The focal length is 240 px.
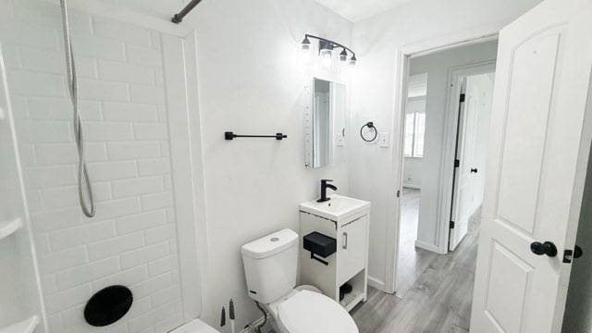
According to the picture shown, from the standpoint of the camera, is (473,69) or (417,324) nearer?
(417,324)

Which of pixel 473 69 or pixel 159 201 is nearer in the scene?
pixel 159 201

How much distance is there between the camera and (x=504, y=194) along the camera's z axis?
1350 mm

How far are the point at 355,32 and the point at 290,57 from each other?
0.85 m

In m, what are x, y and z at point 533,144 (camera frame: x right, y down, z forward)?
(1.14, -0.10, 1.15)

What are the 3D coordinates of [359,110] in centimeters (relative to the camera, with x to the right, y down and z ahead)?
(59, -52, 222)

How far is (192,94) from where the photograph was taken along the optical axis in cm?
125

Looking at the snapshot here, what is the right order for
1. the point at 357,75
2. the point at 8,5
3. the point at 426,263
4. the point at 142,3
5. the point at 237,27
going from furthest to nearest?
the point at 426,263, the point at 357,75, the point at 237,27, the point at 142,3, the point at 8,5

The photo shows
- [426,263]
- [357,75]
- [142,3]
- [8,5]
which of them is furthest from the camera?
[426,263]

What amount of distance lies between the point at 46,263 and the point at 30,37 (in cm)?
83

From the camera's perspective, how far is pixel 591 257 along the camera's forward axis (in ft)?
3.79

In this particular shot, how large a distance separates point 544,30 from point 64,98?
2.08 meters

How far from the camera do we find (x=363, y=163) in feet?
7.38

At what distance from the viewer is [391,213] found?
6.88ft

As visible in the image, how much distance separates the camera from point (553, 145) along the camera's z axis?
104 centimetres

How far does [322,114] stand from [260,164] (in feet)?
2.35

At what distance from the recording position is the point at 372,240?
2.25 m

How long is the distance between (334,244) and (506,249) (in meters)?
0.97

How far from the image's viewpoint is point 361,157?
226 centimetres

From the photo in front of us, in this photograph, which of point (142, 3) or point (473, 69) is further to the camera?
point (473, 69)

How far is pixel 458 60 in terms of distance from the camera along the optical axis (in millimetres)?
2498

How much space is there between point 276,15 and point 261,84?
49cm

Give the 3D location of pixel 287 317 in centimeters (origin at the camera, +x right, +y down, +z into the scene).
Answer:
(-5, 83, 132)
